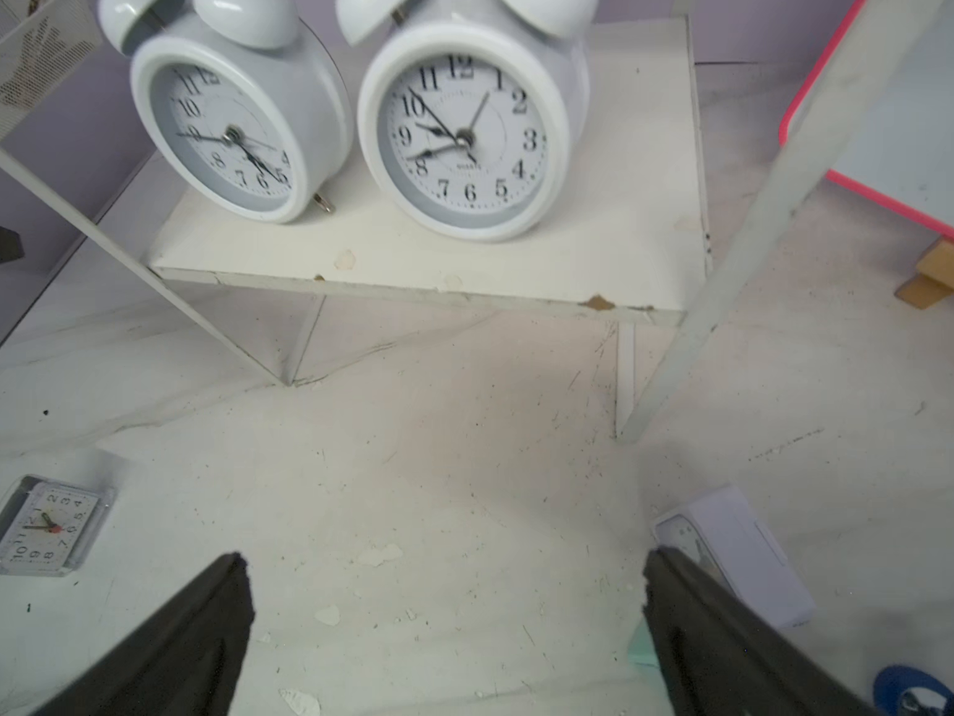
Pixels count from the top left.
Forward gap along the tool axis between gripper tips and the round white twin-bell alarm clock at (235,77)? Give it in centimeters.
11.9 cm from the fingertips.
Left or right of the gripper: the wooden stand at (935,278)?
Should be right.
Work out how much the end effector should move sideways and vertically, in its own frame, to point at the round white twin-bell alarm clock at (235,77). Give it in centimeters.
To center the round white twin-bell alarm clock at (235,77) on the tool axis, the gripper moves 8.1 cm to the left and 9.9 cm up.
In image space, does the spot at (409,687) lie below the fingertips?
Yes.
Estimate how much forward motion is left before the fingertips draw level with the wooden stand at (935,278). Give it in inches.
7.9 in from the fingertips.
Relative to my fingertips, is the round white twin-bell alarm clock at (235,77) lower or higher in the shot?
The round white twin-bell alarm clock at (235,77) is higher in the shot.
